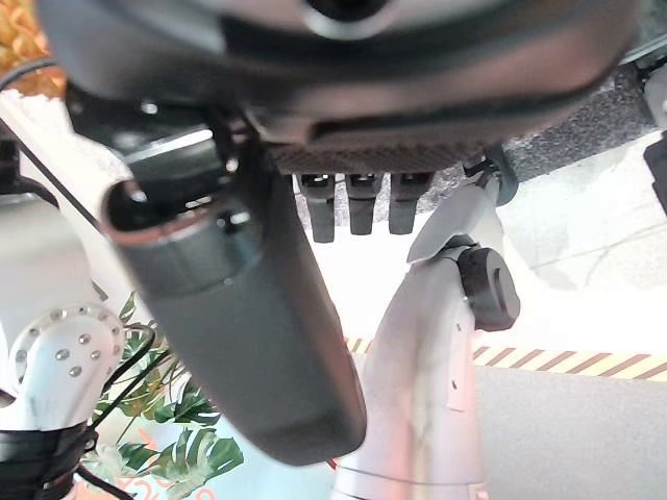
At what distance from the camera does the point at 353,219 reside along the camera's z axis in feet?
0.573

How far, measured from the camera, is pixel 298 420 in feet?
0.236

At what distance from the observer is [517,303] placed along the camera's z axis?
31.2cm

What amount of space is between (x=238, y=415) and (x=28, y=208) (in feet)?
0.553

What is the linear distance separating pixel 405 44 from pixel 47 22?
0.160ft

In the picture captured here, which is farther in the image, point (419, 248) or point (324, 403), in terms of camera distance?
point (419, 248)

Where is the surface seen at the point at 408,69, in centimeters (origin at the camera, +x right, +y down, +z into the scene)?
(1.2, -2.9, 4.9)

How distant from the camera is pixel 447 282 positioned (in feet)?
0.893

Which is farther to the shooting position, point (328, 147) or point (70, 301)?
point (70, 301)

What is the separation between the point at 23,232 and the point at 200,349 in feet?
0.517

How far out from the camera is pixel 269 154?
0.065 metres

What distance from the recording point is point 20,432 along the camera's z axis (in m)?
0.149

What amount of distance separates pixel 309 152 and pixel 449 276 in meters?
0.238

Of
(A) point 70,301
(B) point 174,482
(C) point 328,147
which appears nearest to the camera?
(C) point 328,147

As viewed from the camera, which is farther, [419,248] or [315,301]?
[419,248]

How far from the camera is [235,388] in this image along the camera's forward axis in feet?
0.218

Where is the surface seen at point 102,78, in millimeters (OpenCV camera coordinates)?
(-34, -27, 48)

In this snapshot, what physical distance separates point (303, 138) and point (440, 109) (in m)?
0.026

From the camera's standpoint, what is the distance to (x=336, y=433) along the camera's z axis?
0.077 meters

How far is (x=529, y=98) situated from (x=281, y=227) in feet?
0.165

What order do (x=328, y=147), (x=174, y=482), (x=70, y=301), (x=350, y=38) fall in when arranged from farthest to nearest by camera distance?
1. (x=174, y=482)
2. (x=70, y=301)
3. (x=328, y=147)
4. (x=350, y=38)

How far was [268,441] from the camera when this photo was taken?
2.96 inches

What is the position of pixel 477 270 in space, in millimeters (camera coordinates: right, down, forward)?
(133, 10, 282)
